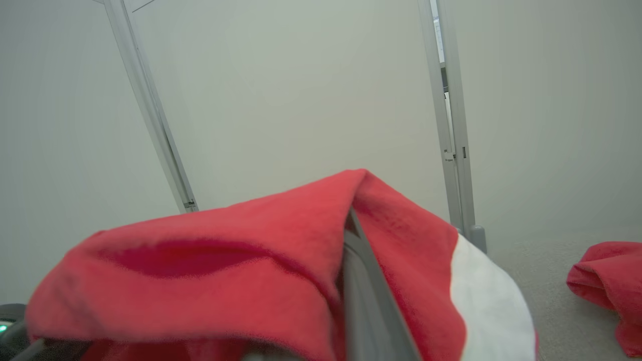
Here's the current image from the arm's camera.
[request] How far away from the viewer does pixel (524, 178) sit?
[reply] 0.704 meters.
[request] which is deeper pixel (341, 12) or pixel (194, 37)
[reply] Pixel (194, 37).
[request] Tell me how far into the scene pixel (424, 101) sits, measured from the camera.
[reply] 0.724 meters.
[request] Estimate, in the real 3D scene, the distance from pixel (524, 178) to pixel (83, 222).
[reply] 1.446 meters.
[request] what is the distance from camera to pixel (83, 222) minus the distance to pixel (546, 189)
[reply] 0.138 meters.
